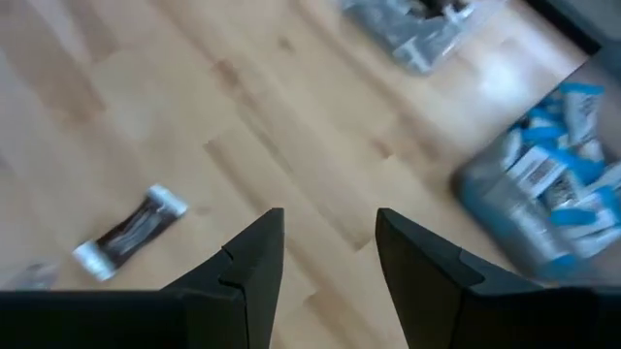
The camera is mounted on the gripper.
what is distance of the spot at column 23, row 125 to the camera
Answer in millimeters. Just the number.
265
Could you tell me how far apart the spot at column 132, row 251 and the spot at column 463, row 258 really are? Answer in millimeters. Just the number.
245
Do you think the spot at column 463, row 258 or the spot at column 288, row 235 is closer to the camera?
spot at column 463, row 258
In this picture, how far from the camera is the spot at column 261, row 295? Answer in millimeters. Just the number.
74
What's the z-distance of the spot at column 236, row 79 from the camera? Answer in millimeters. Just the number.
301
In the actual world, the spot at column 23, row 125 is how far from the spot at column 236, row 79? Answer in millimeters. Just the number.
182
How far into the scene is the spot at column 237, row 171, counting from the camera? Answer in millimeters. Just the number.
273
